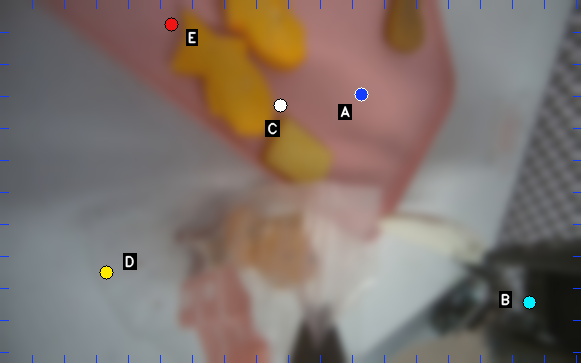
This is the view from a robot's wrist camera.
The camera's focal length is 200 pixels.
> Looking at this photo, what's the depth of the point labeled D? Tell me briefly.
It's 4.7 in away.
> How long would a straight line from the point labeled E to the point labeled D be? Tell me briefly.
Estimated: 5.3 in.
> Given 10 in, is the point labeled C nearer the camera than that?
Yes.
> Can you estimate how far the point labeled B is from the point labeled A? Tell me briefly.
Looks like 8.7 in.
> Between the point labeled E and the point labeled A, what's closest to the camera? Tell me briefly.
That would be the point labeled E.
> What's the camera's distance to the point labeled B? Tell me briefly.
Approximately 6.8 in.
